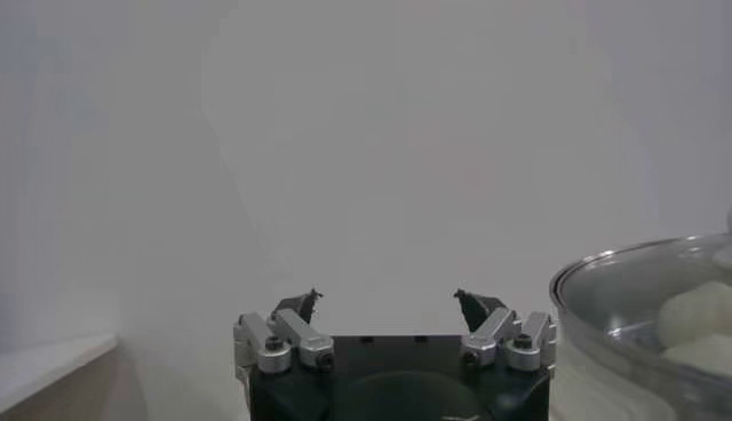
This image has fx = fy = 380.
Estimate the distance from the camera to the point at x=94, y=320. Report lengths in cm. Answer in JSON. Answer: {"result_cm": 58.4}
depth from camera for the baozi located at x=705, y=315
Report lengths in cm. Answer in JSON. Answer: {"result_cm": 27.8}
Pick the nearer of the cover located at x=641, y=275 and the point at x=682, y=54. Answer in JSON. Answer: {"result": "cover located at x=641, y=275"}
